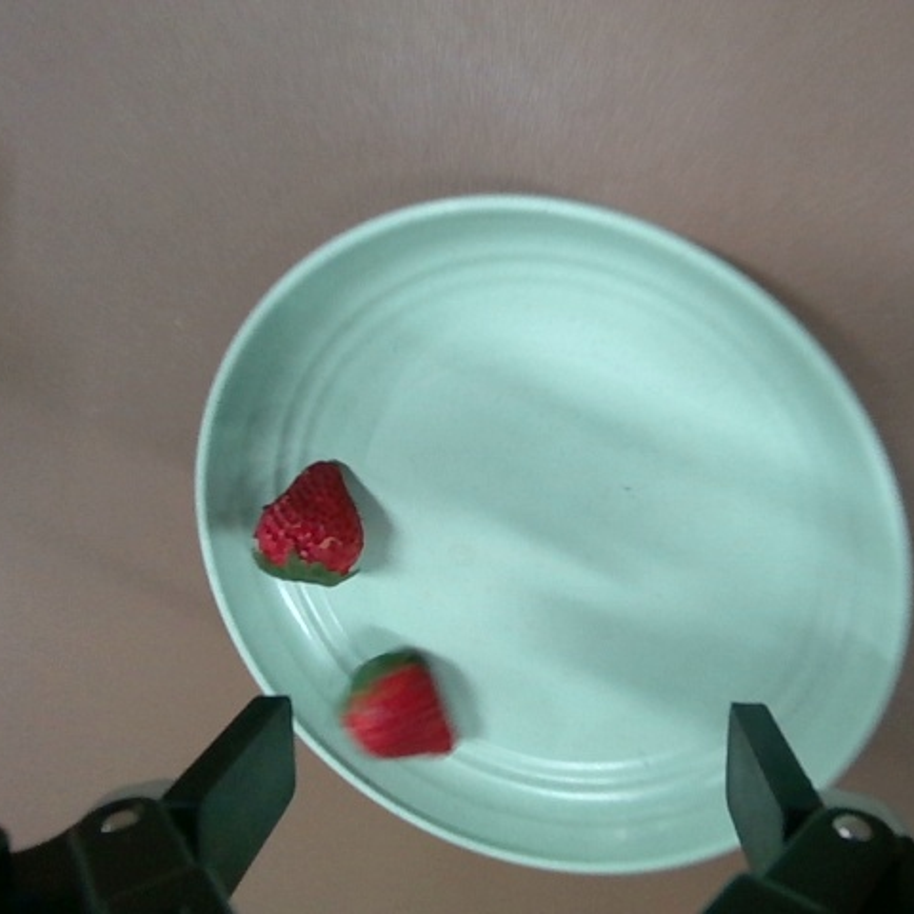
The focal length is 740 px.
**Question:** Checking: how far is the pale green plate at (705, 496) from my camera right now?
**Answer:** The pale green plate at (705, 496) sits 7.8 inches from the camera.

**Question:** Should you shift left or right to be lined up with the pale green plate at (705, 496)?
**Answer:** To reach the pale green plate at (705, 496), the hand has to go right.

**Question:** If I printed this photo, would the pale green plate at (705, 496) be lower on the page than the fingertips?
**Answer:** No.

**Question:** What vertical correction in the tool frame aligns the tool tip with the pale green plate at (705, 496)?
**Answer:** According to the wrist camera, the pale green plate at (705, 496) sits relative to the claw's center line at 2.0 inches up.

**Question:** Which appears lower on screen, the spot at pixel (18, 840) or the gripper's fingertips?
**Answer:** In the picture, the spot at pixel (18, 840) appears lower than the gripper's fingertips.

